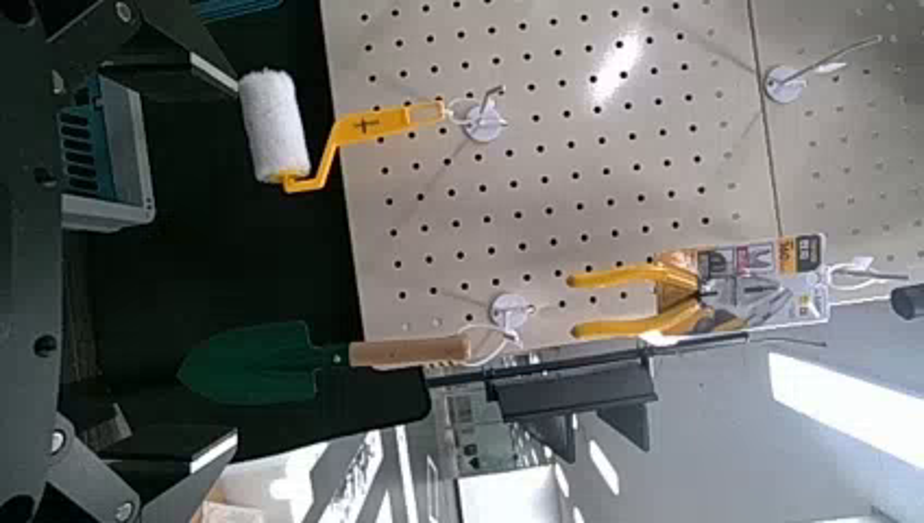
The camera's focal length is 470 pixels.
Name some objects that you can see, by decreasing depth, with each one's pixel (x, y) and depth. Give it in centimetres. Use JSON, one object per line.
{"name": "white pegboard", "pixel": [848, 160], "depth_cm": 43.8}
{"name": "white pegboard", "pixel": [635, 131], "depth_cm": 43.8}
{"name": "metal pegboard hook", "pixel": [783, 86], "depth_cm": 43.6}
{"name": "metal pegboard hook", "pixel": [482, 120], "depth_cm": 43.4}
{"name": "yellow pliers", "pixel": [678, 288], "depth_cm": 36.4}
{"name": "yellow paint roller", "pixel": [275, 134], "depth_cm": 36.2}

